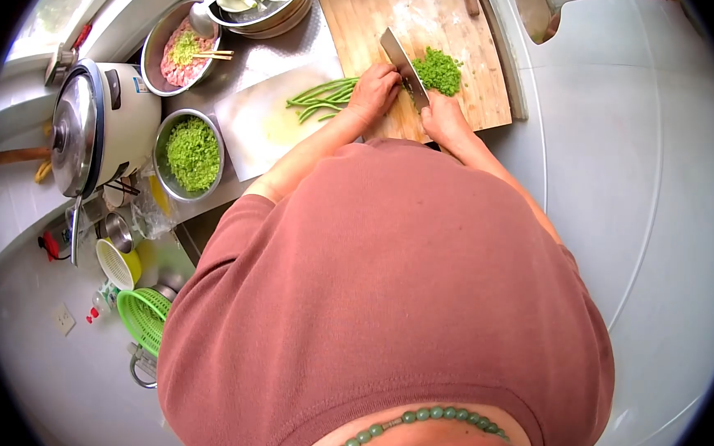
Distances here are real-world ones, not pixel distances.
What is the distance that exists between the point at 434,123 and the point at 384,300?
0.300 meters

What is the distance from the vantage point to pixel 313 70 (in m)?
0.444

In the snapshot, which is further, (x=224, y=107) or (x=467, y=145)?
(x=224, y=107)

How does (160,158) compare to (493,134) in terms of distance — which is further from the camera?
(493,134)

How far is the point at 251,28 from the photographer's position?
32.2cm

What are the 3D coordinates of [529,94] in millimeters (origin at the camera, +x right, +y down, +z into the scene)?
(374, -277, 402)

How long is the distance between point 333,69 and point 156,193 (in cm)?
53.6

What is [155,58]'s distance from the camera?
1.150ft

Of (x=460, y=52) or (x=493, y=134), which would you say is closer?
(x=460, y=52)

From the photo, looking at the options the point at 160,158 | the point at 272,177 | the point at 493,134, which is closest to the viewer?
the point at 272,177

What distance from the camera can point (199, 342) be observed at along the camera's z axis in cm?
13.3

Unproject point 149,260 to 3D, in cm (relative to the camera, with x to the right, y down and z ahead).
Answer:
(-68.2, 12.9, 62.0)

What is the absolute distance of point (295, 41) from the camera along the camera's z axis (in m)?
0.416

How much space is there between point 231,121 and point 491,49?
598 millimetres

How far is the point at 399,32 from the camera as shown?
15.58 inches

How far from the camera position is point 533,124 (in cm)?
43.3

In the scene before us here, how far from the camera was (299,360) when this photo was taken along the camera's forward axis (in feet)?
0.417

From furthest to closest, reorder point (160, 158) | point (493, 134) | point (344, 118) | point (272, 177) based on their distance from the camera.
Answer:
point (493, 134) → point (160, 158) → point (344, 118) → point (272, 177)

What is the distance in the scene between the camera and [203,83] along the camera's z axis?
44.1 centimetres

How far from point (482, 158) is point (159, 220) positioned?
29.58 inches

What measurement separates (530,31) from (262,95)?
0.500 meters

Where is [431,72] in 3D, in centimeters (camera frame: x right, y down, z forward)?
(14.6, -29.8, 42.3)

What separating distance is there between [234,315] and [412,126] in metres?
0.467
